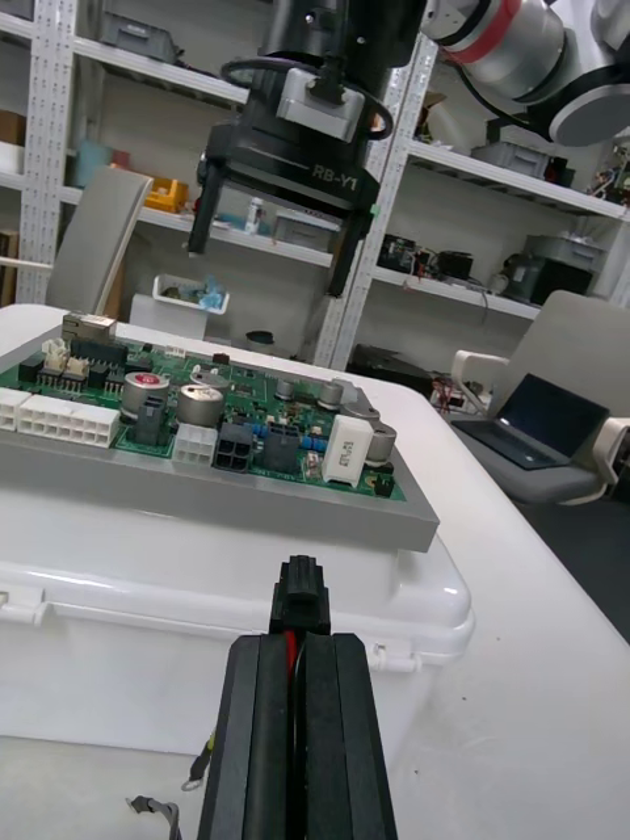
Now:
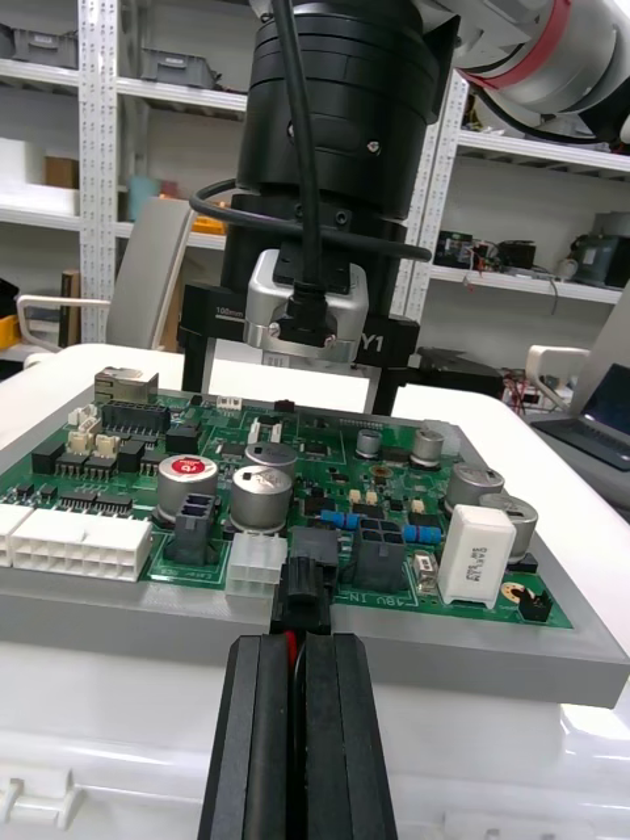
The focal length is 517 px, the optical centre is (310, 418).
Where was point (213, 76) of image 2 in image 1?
[175, 51]
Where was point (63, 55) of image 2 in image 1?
[17, 4]
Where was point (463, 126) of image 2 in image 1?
[415, 137]
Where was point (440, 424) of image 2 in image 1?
[345, 382]
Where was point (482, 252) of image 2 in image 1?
[423, 259]
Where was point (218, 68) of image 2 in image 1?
[181, 44]
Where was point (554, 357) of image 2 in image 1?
[478, 363]
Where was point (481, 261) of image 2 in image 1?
[421, 268]
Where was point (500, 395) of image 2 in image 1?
[429, 396]
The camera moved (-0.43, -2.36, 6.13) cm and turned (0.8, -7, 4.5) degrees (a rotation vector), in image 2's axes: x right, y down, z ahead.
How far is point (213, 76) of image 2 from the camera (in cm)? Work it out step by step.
Same point in image 1: (175, 51)
Lens distortion: small
With the camera's turn undone = (175, 51) rotated by (-0.8, 7, -4.5) degrees = (215, 80)
Shift in y = 80 - 76 = 4 px, too small to triangulate
Depth ~ 213.8 cm
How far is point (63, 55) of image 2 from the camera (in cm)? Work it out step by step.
Same point in image 1: (17, 4)
Lens distortion: small
With the camera's turn undone = (17, 4) rotated by (-0.8, 7, -4.5) degrees = (70, 60)
Shift in x = 70 - 63 = 7 px, too small to triangulate
Depth ~ 204.9 cm
